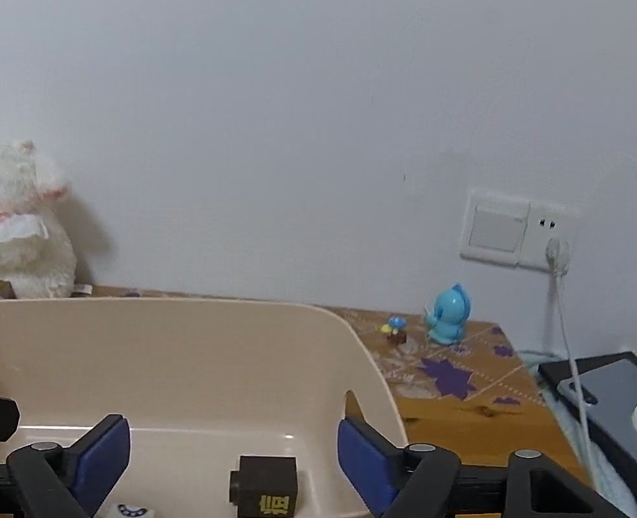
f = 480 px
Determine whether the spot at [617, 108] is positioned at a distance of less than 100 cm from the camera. Yes
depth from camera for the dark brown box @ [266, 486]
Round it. The camera is 29 cm from the dark brown box @ [266, 486].
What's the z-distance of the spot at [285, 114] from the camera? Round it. About 57 cm from the camera.
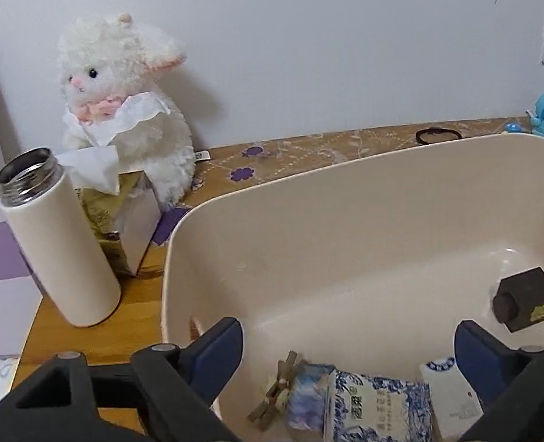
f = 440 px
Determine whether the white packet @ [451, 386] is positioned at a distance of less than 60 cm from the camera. Yes
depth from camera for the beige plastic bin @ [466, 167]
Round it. The camera is 31 cm from the beige plastic bin @ [466, 167].
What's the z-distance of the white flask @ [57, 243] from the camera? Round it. About 32 cm from the camera.
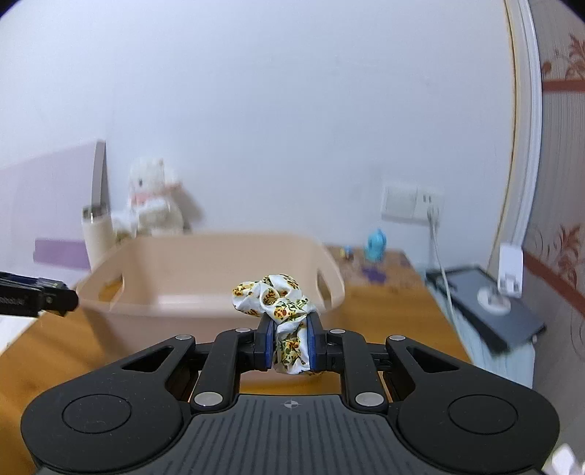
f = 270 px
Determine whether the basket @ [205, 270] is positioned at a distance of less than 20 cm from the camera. No
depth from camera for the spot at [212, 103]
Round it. The camera is 58 cm from the spot at [212, 103].
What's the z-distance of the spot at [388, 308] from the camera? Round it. About 45 cm from the camera.
